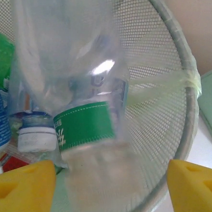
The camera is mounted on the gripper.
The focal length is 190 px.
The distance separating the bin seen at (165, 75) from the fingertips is 12.8 centimeters.
